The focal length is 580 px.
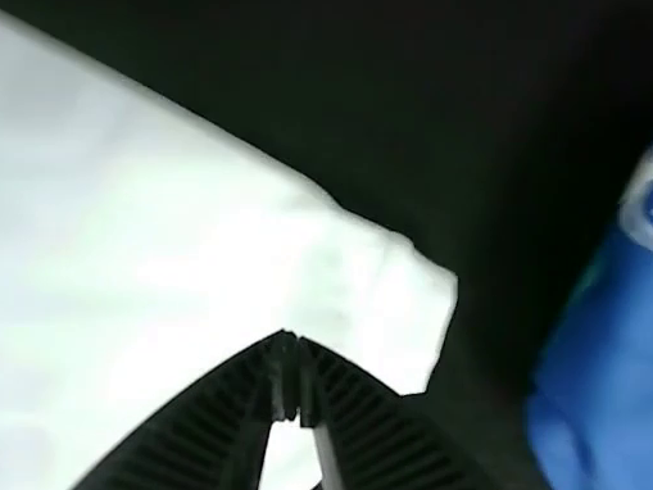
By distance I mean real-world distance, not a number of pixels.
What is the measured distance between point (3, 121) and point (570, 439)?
0.214 metres

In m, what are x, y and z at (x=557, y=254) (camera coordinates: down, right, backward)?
(0.004, 0.087, -0.223)

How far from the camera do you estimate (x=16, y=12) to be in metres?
0.199

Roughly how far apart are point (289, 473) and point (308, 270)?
3.09 inches

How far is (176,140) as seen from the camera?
0.675 ft

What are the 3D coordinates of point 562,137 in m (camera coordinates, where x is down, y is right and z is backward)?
(-0.039, 0.087, -0.218)

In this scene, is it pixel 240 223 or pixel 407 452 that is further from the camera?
pixel 240 223

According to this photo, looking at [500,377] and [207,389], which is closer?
[207,389]

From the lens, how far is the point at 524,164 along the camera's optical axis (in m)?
0.218

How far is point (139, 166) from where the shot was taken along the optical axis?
0.676 ft

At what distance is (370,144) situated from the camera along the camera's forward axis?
213 mm

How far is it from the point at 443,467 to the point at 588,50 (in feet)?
0.588

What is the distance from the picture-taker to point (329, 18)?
0.678 ft

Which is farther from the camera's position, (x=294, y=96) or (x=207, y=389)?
(x=294, y=96)

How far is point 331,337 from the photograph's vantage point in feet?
0.711

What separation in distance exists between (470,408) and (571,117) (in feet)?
0.379

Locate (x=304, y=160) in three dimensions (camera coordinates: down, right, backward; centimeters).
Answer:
(-3.1, -0.8, -21.2)

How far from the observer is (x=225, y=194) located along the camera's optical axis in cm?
20.9

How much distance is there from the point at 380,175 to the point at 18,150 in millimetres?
128

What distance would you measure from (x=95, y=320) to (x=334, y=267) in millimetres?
89

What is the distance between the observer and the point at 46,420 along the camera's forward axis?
0.694 ft
